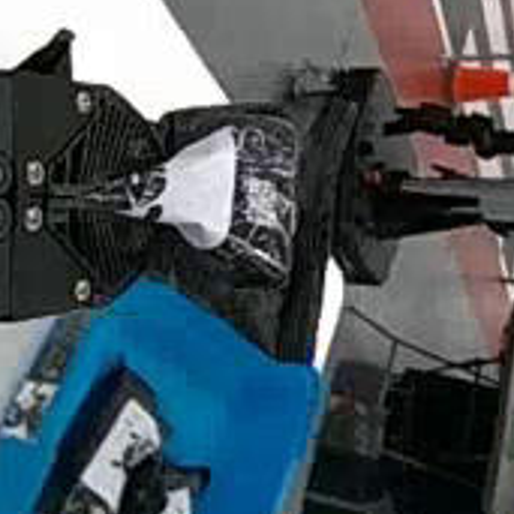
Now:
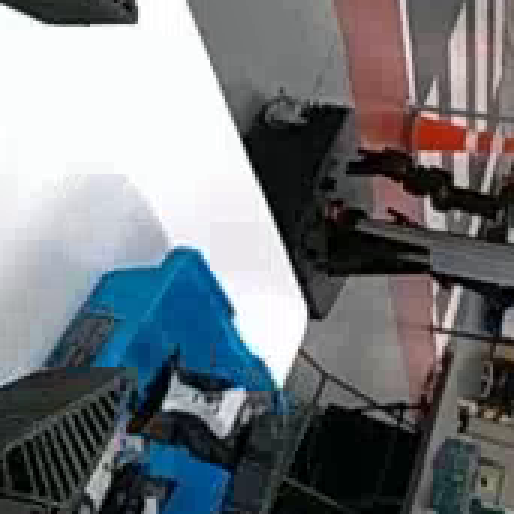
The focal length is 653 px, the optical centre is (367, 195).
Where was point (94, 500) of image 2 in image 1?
[108, 500]
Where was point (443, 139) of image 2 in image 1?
[486, 86]
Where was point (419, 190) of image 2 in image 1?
[460, 140]
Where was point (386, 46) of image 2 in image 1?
[411, 0]
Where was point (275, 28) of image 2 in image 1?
out of view
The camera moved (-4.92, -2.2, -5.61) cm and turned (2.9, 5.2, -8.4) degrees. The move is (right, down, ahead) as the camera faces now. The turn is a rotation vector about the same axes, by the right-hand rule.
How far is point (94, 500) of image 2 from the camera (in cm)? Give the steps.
Same point in image 1: (108, 500)
Lens distortion: small
Corrected for the turn = (108, 500) rotated by (-2.9, -5.2, 8.4) degrees = (-19, 507)
Disparity in x = -19 - 94 = -113 px
Pixels from centre = -19 - 367 = -386 px
Depth = (focal length * move right - pixels from centre * move ahead) / disparity = (653 * (-4.92) - (-386) * (-5.61)) / (-113) = (-3212.76 - 2165.46) / (-113) = -5378.22 / (-113) = 47.6 cm
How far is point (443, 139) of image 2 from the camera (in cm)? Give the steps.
Same point in image 1: (486, 86)
Lens distortion: small
Corrected for the turn = (486, 86) rotated by (-2.9, -5.2, 8.4) degrees = (437, 135)
Disparity in x = 437 - 443 = -6 px, too small to triangulate
Depth by eye: about 413.9 cm
